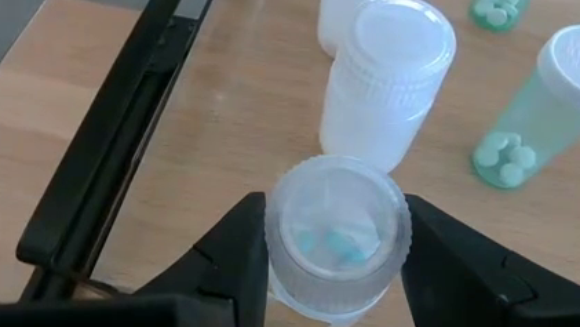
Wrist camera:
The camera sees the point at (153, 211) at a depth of 0.16 m.
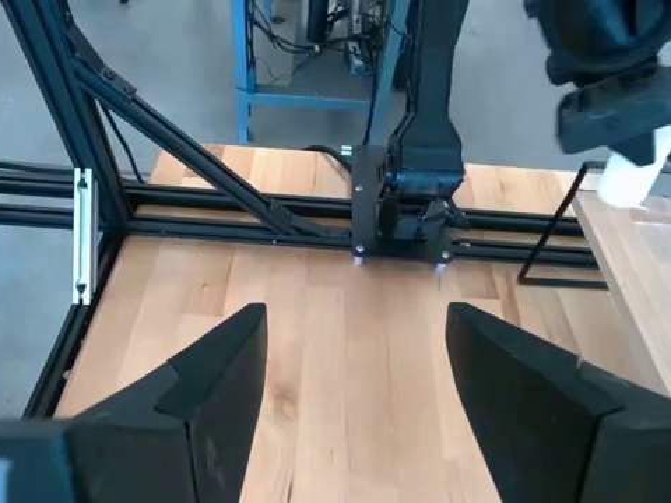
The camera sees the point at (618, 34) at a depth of 0.26 m.
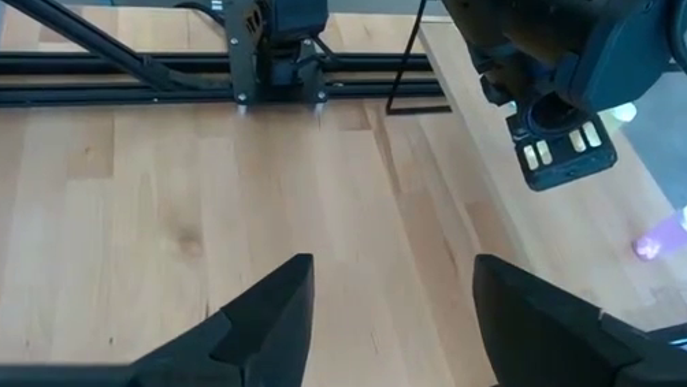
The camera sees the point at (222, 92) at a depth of 0.58 m.
